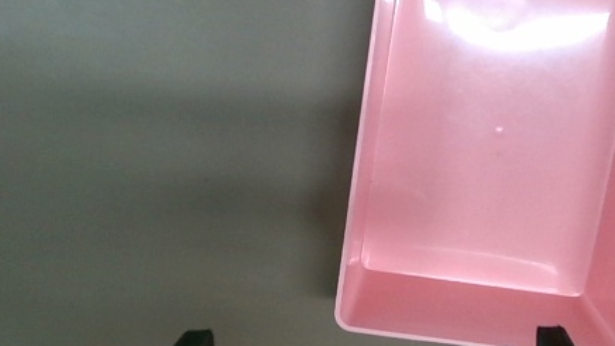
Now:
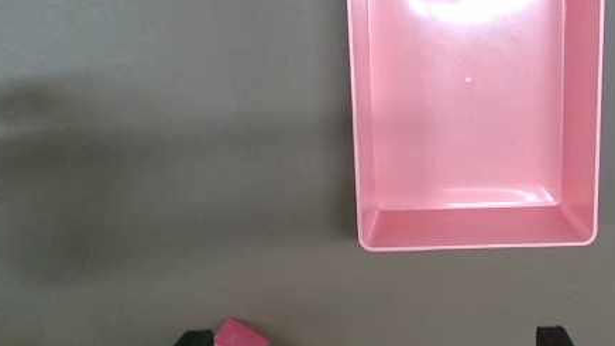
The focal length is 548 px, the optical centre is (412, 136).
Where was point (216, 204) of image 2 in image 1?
[163, 227]
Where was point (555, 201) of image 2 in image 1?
[576, 291]
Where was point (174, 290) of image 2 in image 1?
[91, 323]
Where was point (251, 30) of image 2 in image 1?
[244, 22]
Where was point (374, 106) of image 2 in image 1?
[379, 142]
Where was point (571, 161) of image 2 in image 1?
[609, 251]
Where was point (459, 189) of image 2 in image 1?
[464, 259]
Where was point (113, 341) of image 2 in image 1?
out of view
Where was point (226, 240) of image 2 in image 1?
[167, 274]
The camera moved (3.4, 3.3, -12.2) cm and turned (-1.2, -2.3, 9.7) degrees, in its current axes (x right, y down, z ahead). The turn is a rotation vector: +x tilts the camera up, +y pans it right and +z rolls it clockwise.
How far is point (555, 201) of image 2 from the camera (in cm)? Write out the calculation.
Match in image 1: (576, 291)
Lens distortion: small
With the camera's turn undone = (576, 291) rotated by (1.2, 2.3, -9.7) degrees = (622, 249)
Disparity in x = 622 - 555 = 67 px
Pixels from centre = 622 - 412 = 210 px
Depth = (focal length * move right - pixels from centre * move ahead) / disparity = (548 * 3.4 - 210 * (-12.2)) / 67 = (1863.2 - (-2562)) / 67 = 4425.2 / 67 = 66.0 cm
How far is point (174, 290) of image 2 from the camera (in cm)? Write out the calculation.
Match in image 1: (91, 323)
Lens distortion: small
With the camera's turn undone = (91, 323) rotated by (1.2, 2.3, -9.7) degrees = (156, 355)
Disparity in y = 355 - 290 = 65 px
Pixels from centre = 355 - 136 = 219 px
Depth = (focal length * move down - pixels from centre * move ahead) / disparity = (548 * 3.3 - 219 * (-12.2)) / 65 = (1808.4 - (-2671.8)) / 65 = 4480.2 / 65 = 68.9 cm
